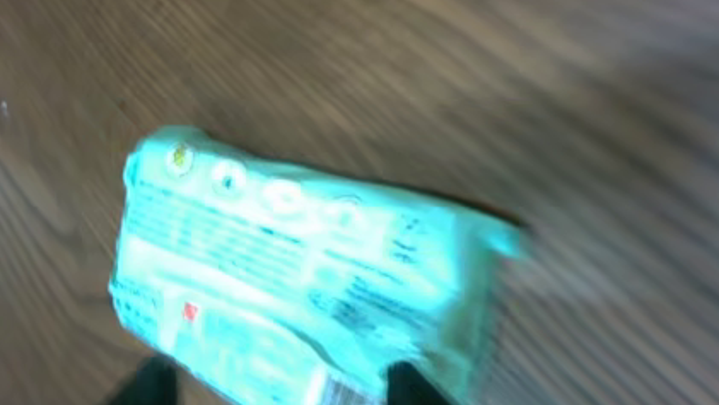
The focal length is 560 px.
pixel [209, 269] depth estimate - 15.6 cm.
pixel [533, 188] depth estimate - 14.5 cm.
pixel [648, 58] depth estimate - 13.4 cm.
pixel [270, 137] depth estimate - 18.1 cm.
